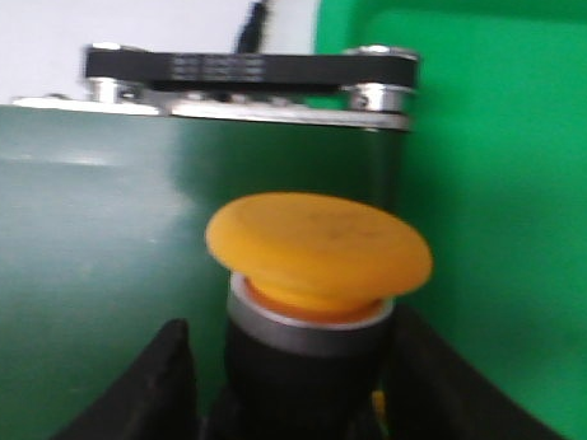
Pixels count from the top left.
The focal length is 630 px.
Range to the dark green belt seen at (46, 270)? Round it. Relative to the camera, the dark green belt seen at (46, 270) sits at a depth of 20 centimeters.
How far do you reckon the surface at (516, 436) is from the bright green tray seen at (541, 182)? Round it. The 3D distance between the surface at (516, 436) and the bright green tray seen at (541, 182) comes to 22 centimeters.
Q: distance between the dark green belt seen at (46, 270) and the button seen at (318, 248)? Round it. The dark green belt seen at (46, 270) and the button seen at (318, 248) are 13 centimeters apart.
Tell me how far into the scene the bright green tray seen at (541, 182) sits, measured from the camera. Round it. The range from the camera to the bright green tray seen at (541, 182) is 28 centimeters.
Guess how far the button seen at (318, 248) is from the lens. Round it. The button seen at (318, 248) is at a depth of 10 centimeters.
ok so the surface at (540, 60) and the surface at (9, 233), which one is further away from the camera in this shot Between the surface at (540, 60) and the surface at (9, 233), the greater distance from the camera belongs to the surface at (540, 60).
